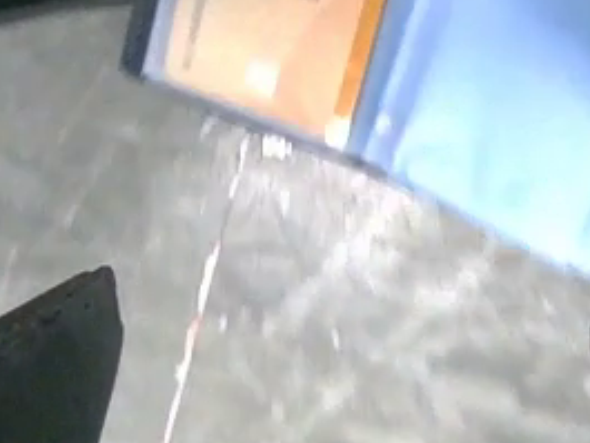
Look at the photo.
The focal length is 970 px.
> Which of these is closer to the viewer: pixel (250, 294) or pixel (372, 148)?
Pixel (372, 148)
> Distance of pixel (457, 432) from the lens in centimeters?
~28.4 centimeters
> Pixel (188, 237) or pixel (497, 114), which one's closer?
Pixel (497, 114)
> Say the depth of pixel (406, 121). Use centimeters.
~24.7 centimeters
> From the camera, how far is pixel (230, 156) in centimeters?
~28.3 centimeters
